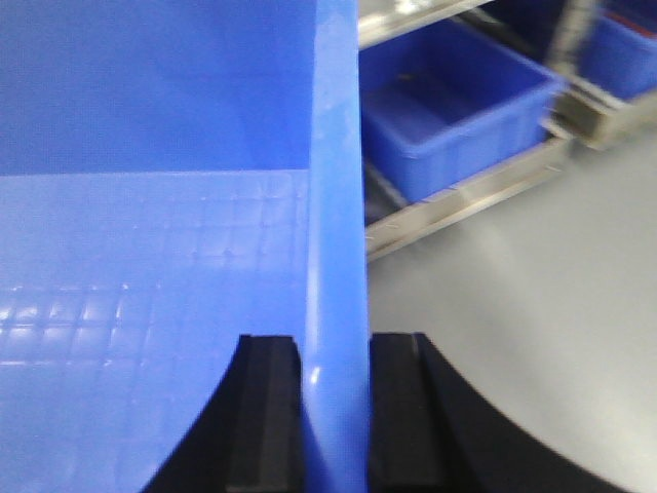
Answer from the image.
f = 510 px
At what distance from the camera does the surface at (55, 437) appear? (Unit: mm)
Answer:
263
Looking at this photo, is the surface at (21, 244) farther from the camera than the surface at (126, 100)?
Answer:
yes
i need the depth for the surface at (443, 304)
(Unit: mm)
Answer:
1048
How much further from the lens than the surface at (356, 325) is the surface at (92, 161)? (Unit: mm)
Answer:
206
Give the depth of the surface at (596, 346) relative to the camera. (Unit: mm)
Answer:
1011
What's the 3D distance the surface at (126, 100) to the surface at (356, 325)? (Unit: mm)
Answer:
212
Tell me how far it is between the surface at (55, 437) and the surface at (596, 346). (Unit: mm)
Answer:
1017
